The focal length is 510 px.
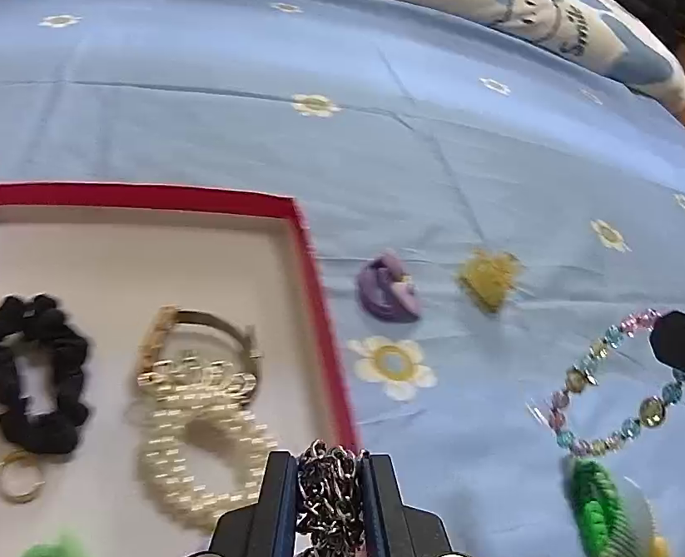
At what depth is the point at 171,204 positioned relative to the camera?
0.318 metres

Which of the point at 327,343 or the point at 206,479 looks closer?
the point at 206,479

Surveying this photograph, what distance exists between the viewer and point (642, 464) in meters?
0.286

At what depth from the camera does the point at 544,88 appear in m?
0.787

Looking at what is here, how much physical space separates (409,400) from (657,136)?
919 millimetres

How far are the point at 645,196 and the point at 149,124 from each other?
61.7 cm

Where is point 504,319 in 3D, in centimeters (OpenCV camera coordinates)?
(11.5, 2.7, 35.2)

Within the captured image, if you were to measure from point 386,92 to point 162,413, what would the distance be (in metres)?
0.463

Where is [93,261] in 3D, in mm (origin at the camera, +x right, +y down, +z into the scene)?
(-148, -13, 282)

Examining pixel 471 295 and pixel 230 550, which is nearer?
pixel 230 550

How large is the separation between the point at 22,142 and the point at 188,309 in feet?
0.722

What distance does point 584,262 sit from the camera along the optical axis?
44.1cm

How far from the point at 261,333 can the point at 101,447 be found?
109 mm

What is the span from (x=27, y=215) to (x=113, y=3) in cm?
45.3

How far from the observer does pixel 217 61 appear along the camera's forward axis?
20.00 inches

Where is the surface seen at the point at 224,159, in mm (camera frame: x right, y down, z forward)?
(-91, -94, 389)

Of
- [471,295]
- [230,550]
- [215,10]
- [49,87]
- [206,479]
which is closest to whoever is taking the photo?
[230,550]

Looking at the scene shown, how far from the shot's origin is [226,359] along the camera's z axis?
261mm

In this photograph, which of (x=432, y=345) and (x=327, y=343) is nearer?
(x=327, y=343)

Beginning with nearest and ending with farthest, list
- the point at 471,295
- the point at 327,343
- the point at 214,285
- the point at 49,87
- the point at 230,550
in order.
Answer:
the point at 230,550 < the point at 327,343 < the point at 214,285 < the point at 471,295 < the point at 49,87

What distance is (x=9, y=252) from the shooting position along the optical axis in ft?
0.876

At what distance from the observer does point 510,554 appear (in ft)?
0.718

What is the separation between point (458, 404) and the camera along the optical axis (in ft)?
0.929
